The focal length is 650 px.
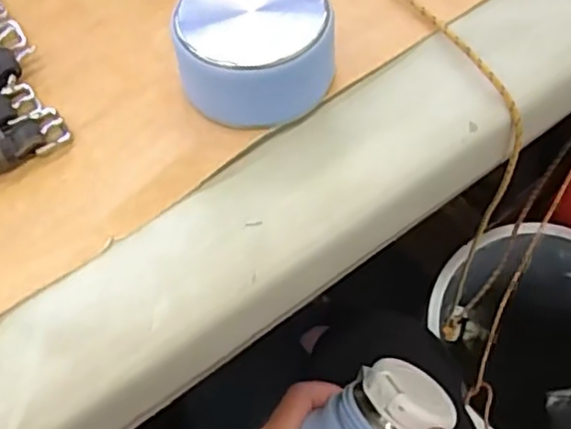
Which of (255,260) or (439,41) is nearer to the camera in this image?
(255,260)

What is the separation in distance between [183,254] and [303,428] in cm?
16.9

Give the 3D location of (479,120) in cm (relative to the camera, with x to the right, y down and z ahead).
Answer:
(9.0, -4.4, 30.1)

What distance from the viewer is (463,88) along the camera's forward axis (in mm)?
307

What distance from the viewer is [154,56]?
1.054 ft

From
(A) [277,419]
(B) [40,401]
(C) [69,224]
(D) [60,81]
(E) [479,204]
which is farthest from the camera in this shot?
(E) [479,204]

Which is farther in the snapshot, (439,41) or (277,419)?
(277,419)

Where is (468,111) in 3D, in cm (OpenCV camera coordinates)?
(8.5, -4.8, 30.2)

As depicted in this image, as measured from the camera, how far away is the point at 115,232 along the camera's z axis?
28.7 cm

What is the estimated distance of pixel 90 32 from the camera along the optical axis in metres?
0.331

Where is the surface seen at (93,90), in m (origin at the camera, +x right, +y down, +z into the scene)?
(-0.095, -0.061, 0.317)

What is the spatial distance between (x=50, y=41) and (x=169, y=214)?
12.2 cm

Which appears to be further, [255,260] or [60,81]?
[60,81]

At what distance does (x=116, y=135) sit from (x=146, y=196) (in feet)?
0.120

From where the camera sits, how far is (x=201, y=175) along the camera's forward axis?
292 millimetres

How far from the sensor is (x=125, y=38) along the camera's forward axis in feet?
1.074

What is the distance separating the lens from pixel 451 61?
1.024 feet

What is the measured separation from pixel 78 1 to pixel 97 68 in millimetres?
50

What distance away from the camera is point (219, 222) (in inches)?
11.19

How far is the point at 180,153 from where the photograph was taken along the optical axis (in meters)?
0.297

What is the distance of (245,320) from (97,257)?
0.228 ft

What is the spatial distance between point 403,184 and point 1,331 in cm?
18.1

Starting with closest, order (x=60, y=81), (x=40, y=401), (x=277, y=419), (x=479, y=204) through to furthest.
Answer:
(x=40, y=401), (x=60, y=81), (x=277, y=419), (x=479, y=204)
